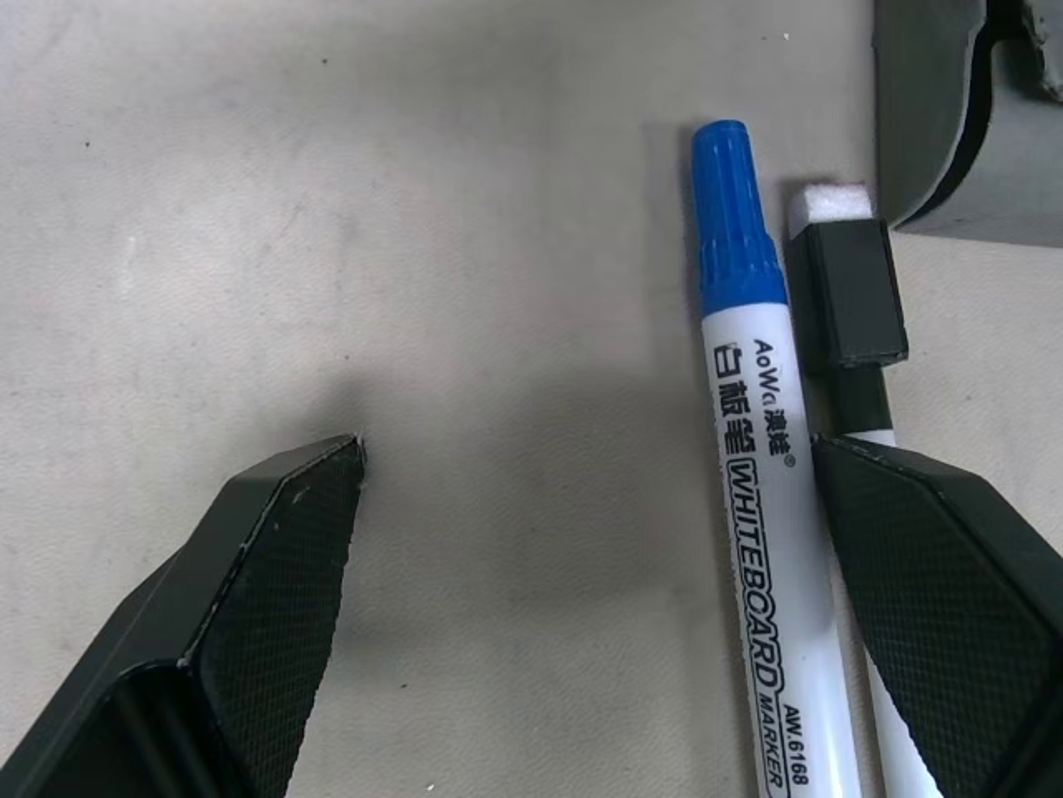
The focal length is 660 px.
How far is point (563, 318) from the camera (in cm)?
11.0
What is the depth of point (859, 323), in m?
0.104
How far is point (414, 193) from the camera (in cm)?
11.1
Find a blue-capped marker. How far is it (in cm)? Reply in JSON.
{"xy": [794, 677], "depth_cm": 9.6}
